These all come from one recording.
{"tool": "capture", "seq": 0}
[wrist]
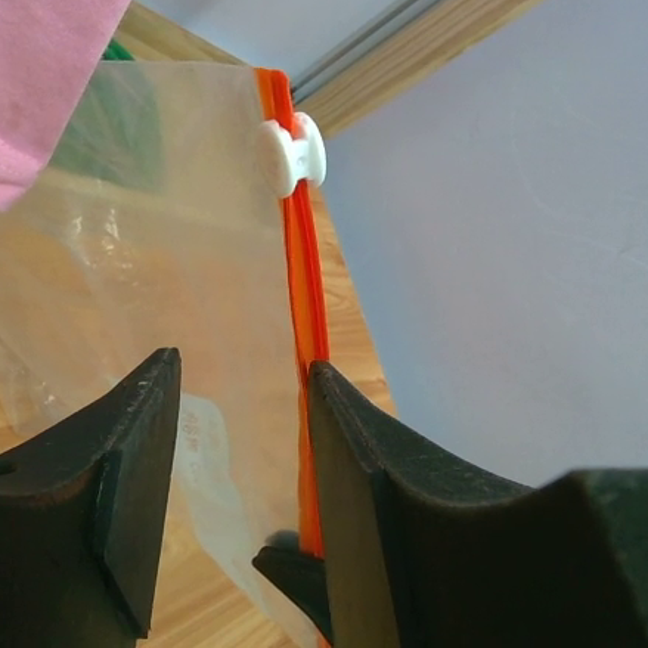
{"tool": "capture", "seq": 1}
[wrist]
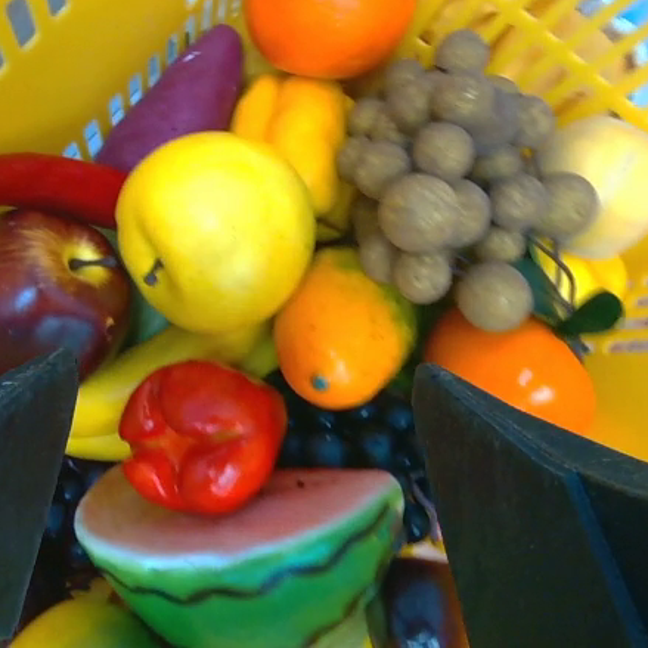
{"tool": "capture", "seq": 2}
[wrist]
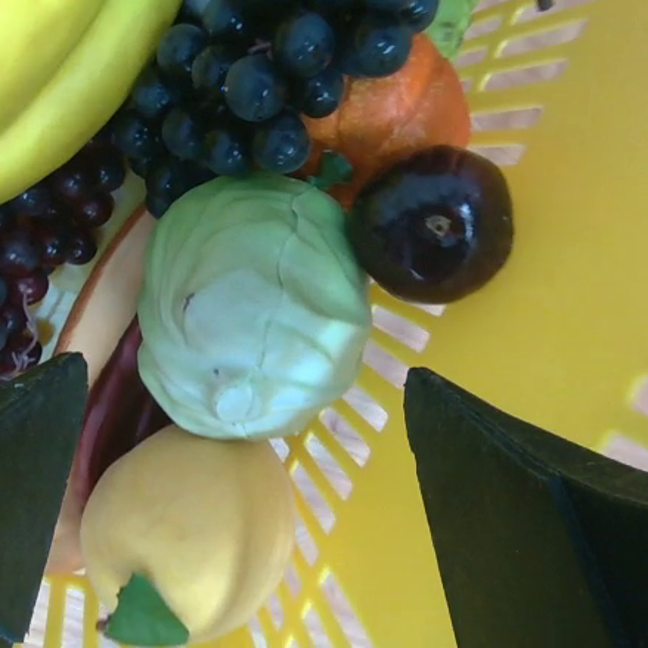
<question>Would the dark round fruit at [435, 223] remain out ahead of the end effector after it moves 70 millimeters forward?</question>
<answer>nope</answer>
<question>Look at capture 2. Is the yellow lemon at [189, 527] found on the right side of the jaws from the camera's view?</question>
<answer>nope</answer>
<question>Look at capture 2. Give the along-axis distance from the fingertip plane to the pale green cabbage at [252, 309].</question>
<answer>28 millimeters</answer>
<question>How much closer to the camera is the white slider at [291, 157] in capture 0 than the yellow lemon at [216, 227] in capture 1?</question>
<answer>98 millimeters</answer>
